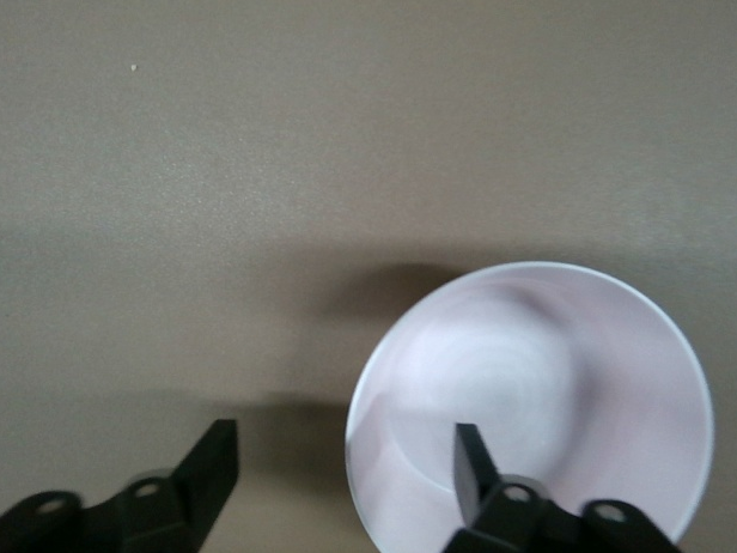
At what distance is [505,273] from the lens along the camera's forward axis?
15.9 centimetres

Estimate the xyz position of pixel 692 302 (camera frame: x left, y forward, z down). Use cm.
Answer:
(-13.6, 19.1, 1.1)

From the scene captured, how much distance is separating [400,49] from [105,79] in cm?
11.2

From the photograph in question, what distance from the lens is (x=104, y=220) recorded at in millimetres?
180

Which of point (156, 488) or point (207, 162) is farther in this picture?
point (207, 162)

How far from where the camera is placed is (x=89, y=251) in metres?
0.181

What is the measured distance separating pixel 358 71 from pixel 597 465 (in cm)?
18.0

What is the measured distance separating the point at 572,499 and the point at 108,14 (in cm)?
25.8

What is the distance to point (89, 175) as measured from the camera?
0.179 meters

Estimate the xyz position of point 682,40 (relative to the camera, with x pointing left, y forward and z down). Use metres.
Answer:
(-0.124, 0.181, -0.093)

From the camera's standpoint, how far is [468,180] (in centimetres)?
18.3

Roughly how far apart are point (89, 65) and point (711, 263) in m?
0.259

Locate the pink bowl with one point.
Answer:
[549,399]

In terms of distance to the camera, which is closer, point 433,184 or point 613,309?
point 613,309

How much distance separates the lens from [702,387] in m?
0.150

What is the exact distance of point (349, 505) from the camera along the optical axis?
0.634 feet

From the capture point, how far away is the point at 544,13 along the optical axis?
0.179 metres

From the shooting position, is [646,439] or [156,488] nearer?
[156,488]
